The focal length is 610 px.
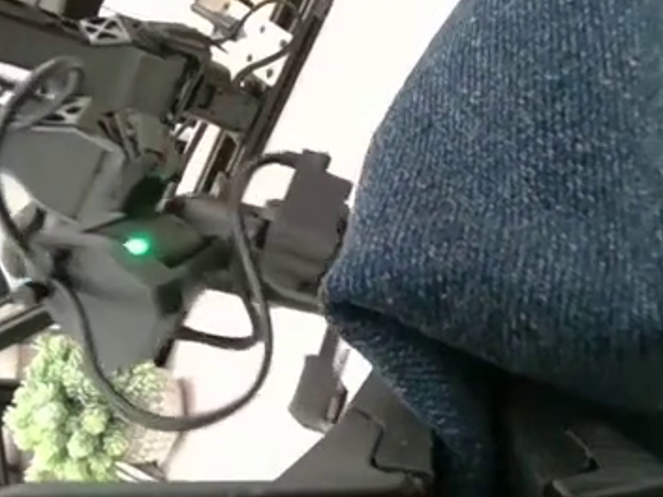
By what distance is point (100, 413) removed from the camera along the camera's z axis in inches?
22.29

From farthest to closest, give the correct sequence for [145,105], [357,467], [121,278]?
[145,105], [121,278], [357,467]

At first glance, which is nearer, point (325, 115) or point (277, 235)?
point (277, 235)

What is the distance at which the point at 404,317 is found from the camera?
0.265ft

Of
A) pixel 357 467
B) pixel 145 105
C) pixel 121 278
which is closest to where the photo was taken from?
pixel 357 467

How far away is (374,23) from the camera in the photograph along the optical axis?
0.522 m

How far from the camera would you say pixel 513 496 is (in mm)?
76

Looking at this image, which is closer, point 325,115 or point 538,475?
point 538,475

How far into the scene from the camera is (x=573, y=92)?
8.1cm

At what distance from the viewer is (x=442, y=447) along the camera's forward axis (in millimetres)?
72

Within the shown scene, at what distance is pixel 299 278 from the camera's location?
0.351 m

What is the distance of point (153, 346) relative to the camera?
0.311 metres

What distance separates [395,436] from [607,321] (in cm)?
3.1

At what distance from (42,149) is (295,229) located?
156 millimetres

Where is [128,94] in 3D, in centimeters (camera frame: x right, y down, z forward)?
(-16.4, -12.5, 51.3)

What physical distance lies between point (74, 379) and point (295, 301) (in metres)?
0.300

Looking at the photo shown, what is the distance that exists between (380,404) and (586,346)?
28mm

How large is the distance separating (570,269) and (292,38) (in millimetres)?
558

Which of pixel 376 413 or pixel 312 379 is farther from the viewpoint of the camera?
pixel 312 379

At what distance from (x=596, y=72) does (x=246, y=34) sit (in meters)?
0.591

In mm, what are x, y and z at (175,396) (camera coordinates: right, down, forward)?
(-159, 153, 640)

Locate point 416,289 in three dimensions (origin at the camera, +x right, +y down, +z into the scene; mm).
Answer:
(11, 6, 81)

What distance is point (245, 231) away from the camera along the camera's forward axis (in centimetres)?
35.2
